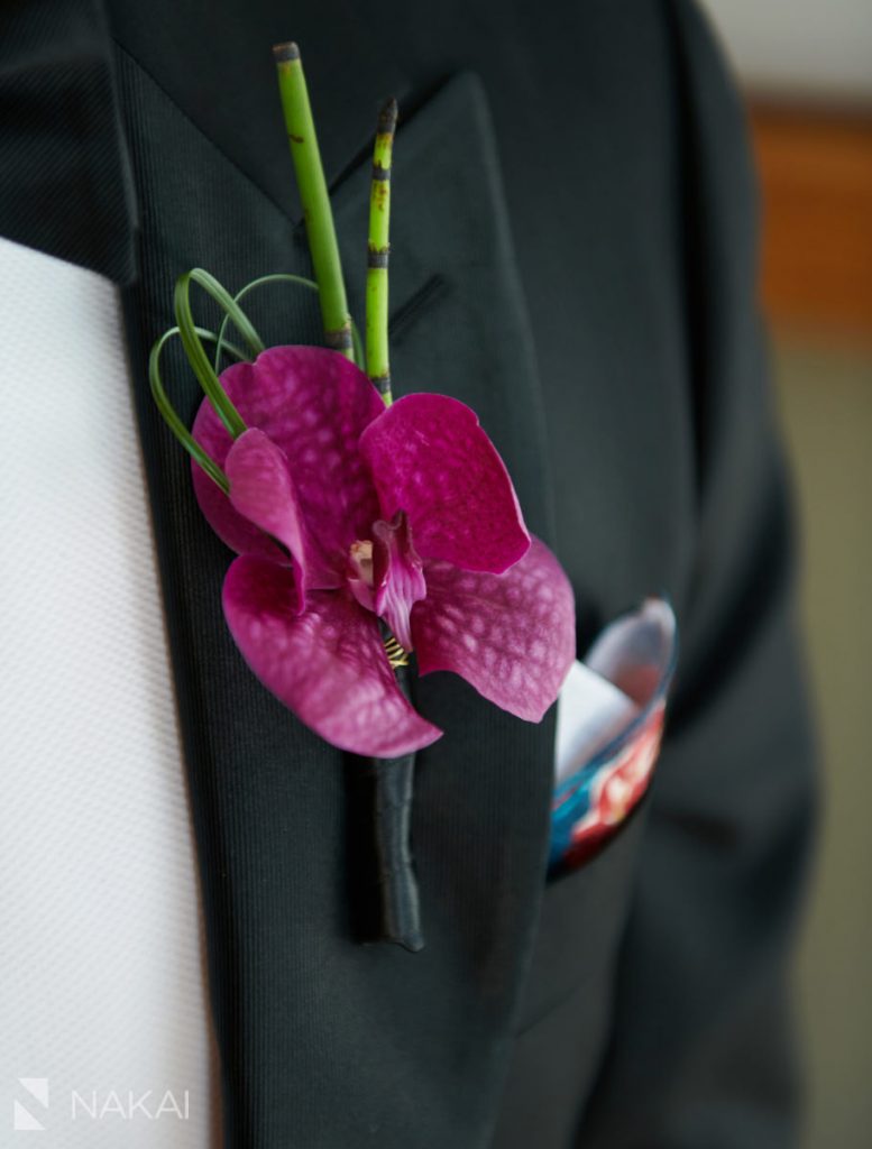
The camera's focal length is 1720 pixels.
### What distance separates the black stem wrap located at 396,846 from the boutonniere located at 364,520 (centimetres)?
5.9 centimetres

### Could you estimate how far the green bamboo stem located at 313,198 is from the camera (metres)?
0.272 metres

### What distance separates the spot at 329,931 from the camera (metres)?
0.292 metres

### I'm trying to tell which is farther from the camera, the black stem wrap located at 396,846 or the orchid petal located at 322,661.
the black stem wrap

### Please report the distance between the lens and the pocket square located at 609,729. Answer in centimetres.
34.1 centimetres

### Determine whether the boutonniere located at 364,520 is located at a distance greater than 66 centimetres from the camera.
no

